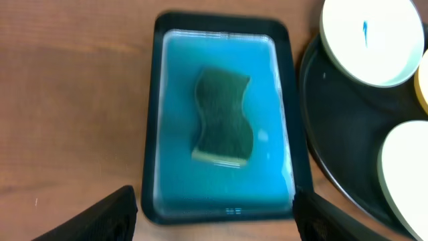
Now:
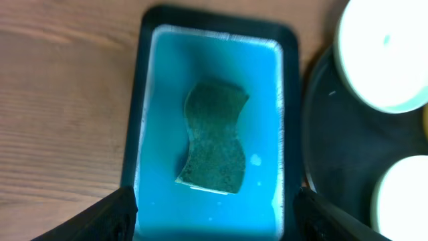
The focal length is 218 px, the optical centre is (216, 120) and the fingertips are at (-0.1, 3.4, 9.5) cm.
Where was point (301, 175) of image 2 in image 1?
[306, 144]
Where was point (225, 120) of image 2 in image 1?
[231, 99]
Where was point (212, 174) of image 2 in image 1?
[225, 144]
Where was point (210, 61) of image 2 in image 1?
[214, 56]
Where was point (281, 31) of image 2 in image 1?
[271, 26]
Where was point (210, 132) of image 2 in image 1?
[219, 110]
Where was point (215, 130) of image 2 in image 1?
[223, 108]
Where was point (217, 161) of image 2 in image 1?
[227, 133]
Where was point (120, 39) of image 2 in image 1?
[136, 45]
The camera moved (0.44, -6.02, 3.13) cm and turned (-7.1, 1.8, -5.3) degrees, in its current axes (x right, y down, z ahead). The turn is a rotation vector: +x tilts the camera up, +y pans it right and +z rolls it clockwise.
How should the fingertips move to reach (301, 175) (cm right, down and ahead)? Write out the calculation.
Same point in image 1: (306, 144)
Lens distortion: small
Corrected for the turn = (306, 144) rotated by (7.1, -1.8, 5.3) degrees = (296, 125)
Shift in y = 125 - 175 = -50 px
Pixels from centre = 125 - 120 = 5 px
Depth = (focal length * move down - pixels from centre * move ahead) / shift = (218 * (-6.02) - 5 * 3.13) / (-50) = (-1312.36 - 15.65) / (-50) = -1328.01 / (-50) = 26.6 cm
Right of the camera: about 10.6 cm
Down from the camera: about 6.7 cm
From the fingertips = (right, down, depth) - fingertips = (10.6, 6.7, 26.6) - (-0.1, 3.4, 9.5) = (10.7, 3.3, 17.1) cm
Would closing now pinch that exact spot? no
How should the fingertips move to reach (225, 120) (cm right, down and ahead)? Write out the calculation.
Same point in image 1: (231, 99)
Lens distortion: small
Corrected for the turn = (231, 99) rotated by (7.1, -1.8, 5.3) degrees = (228, 73)
Shift in y = 73 - 120 = -47 px
Pixels from centre = 73 - 120 = -47 px
Depth = (focal length * move down - pixels from centre * move ahead) / shift = (218 * (-6.02) - (-47) * 3.13) / (-47) = (-1312.36 - (-147.11)) / (-47) = -1165.25 / (-47) = 24.8 cm
Right of the camera = (x - centre x) * depth / focal length = (225 - 216) * 24.8 / 218 = 1.0 cm
Down from the camera = (y - centre y) * depth / focal length = (120 - 120) * 24.8 / 218 = 0.0 cm
From the fingertips = (right, down, depth) - fingertips = (1.0, 0.0, 24.8) - (-0.1, 3.4, 9.5) = (1.1, -3.4, 15.3) cm
Would closing now pinch that exact spot? no
